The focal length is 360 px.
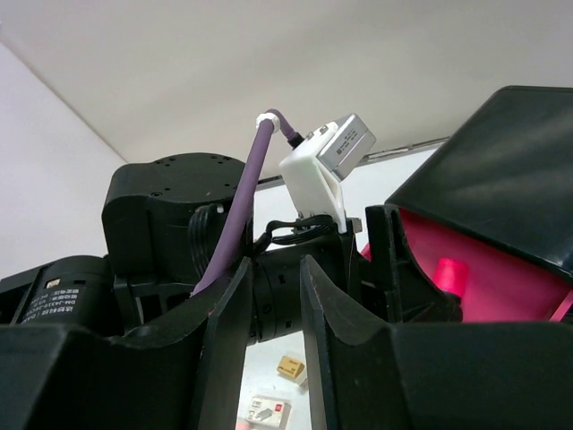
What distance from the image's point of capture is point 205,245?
0.161 meters

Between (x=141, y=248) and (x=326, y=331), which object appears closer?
(x=326, y=331)

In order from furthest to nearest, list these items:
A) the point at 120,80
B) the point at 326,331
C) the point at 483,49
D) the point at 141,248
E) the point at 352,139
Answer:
the point at 120,80, the point at 483,49, the point at 352,139, the point at 141,248, the point at 326,331

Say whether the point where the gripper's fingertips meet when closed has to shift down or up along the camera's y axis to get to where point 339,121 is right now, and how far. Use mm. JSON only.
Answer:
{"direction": "up", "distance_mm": 80}

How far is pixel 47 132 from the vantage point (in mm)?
781

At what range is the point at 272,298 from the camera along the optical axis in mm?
196

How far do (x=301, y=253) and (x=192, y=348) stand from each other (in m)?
0.147

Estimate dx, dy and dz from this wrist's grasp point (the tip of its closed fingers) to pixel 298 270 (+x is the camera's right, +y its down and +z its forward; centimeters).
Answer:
(1.1, 1.1, 5.5)

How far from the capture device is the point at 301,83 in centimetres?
66.7

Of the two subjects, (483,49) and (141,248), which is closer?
(141,248)

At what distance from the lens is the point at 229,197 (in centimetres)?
15.9

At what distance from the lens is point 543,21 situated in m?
0.507

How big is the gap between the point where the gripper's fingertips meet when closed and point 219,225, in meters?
0.032

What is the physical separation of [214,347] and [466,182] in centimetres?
30.2

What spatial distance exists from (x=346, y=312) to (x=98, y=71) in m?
0.849

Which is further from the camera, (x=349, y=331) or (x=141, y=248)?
(x=141, y=248)

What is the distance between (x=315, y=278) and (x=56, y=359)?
0.088 meters

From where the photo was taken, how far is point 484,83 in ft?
1.929

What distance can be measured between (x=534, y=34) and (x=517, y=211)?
0.414m

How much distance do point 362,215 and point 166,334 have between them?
1.867 feet

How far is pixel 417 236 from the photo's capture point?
36.0 cm

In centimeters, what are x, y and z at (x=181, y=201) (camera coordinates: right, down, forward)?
(-4.6, -0.7, 15.3)

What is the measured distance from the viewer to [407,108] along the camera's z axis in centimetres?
65.3

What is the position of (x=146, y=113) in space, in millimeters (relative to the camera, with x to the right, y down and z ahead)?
(-324, -239, 805)

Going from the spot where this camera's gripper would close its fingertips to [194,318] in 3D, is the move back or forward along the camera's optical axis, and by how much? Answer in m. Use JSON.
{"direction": "back", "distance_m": 0.066}

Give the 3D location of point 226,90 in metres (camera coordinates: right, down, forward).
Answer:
(-0.126, -0.258, 0.713)

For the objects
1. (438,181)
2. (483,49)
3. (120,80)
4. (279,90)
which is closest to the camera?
(438,181)
